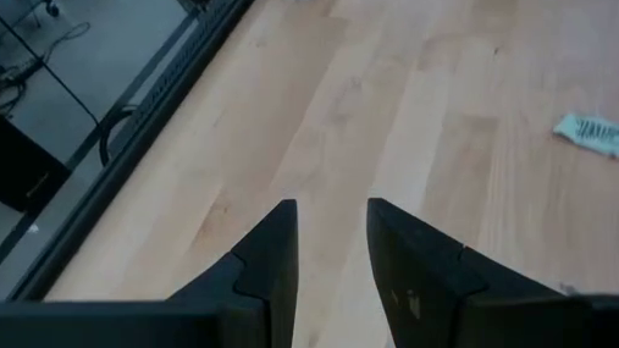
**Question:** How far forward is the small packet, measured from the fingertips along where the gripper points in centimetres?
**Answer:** 21.5

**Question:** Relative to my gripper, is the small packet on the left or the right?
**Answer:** right

